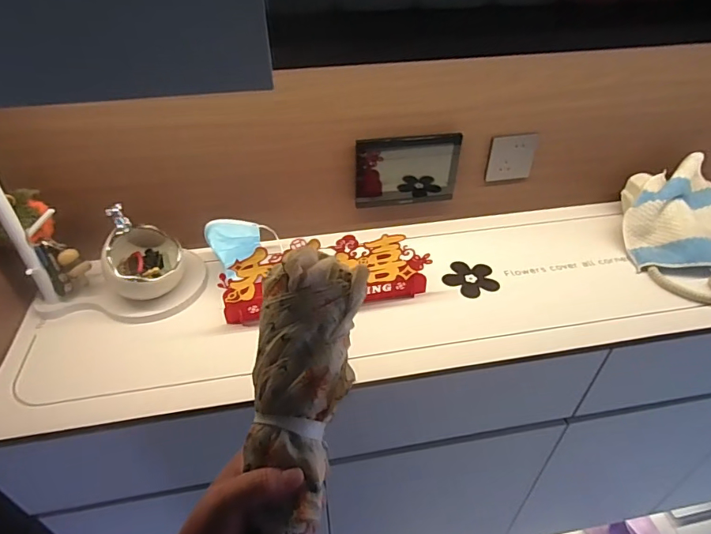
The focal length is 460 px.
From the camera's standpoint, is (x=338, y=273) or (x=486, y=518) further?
(x=486, y=518)

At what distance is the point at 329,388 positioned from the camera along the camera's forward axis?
0.34 meters

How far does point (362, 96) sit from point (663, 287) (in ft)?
1.89

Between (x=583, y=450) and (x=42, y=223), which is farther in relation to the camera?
(x=583, y=450)

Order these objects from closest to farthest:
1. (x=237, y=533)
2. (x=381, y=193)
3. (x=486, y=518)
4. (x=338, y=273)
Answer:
(x=237, y=533), (x=338, y=273), (x=381, y=193), (x=486, y=518)

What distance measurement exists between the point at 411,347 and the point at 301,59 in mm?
450

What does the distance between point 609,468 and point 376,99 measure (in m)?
1.38

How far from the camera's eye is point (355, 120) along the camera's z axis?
70.6 centimetres

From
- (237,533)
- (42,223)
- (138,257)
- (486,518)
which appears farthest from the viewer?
(486,518)

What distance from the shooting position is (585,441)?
1435 mm

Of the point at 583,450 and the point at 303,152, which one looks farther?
the point at 583,450

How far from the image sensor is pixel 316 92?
67.0 cm

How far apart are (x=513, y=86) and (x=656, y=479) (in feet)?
4.42

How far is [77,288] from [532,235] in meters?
0.78

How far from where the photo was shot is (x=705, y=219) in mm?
810

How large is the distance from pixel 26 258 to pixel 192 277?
221mm

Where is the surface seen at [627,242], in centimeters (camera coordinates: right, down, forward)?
(48.4, -4.3, 80.9)

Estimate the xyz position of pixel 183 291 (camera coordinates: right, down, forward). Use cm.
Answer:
(-26.9, 3.9, 71.2)

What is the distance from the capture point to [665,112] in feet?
2.92

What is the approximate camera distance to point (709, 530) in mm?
1364

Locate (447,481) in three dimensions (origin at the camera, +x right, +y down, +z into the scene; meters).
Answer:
(0.274, 0.637, 1.353)

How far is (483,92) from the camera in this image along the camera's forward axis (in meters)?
0.70

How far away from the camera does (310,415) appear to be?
337mm
